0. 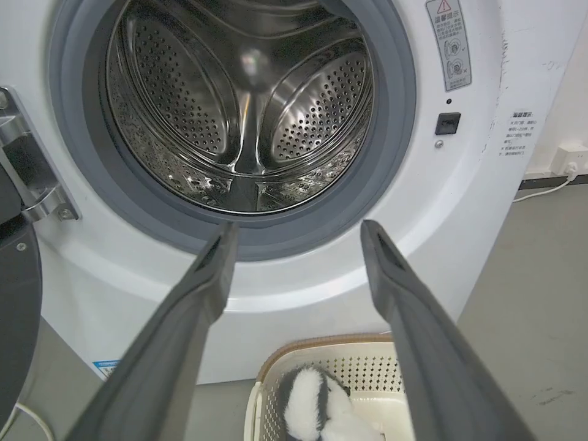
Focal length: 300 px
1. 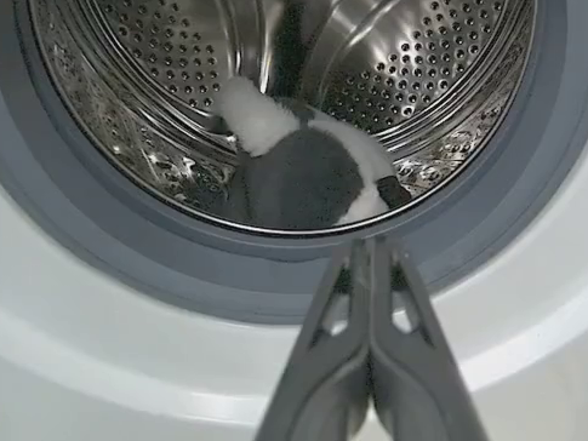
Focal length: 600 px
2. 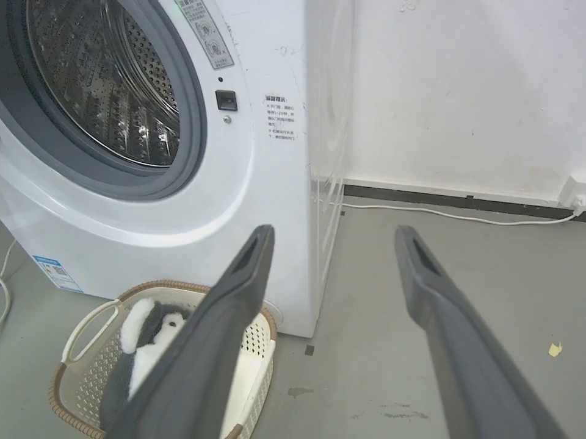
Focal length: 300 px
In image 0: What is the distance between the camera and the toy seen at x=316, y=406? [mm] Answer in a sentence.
The z-distance from the camera to the toy seen at x=316, y=406 is 389 millimeters.
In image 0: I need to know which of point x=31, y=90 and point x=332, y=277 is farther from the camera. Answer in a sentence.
Between point x=31, y=90 and point x=332, y=277, the greater distance from the camera belongs to point x=332, y=277.
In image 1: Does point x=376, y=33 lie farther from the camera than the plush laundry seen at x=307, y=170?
Yep
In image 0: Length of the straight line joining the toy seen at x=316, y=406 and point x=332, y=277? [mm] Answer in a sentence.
A string stretched from the toy seen at x=316, y=406 to point x=332, y=277 would measure 166 millimeters.
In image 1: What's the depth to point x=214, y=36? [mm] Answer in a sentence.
The z-distance from the camera to point x=214, y=36 is 676 millimeters.
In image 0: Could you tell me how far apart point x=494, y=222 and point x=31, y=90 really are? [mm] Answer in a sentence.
As the crow flies, point x=494, y=222 to point x=31, y=90 is 494 millimeters.
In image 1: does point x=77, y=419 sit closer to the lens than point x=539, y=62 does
Nope
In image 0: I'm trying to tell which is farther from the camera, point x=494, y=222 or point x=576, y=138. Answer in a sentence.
Of the pair point x=494, y=222 and point x=576, y=138, the one farther out is point x=576, y=138.
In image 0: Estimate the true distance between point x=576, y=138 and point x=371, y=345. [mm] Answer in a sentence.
Point x=576, y=138 and point x=371, y=345 sit about 999 millimeters from each other.
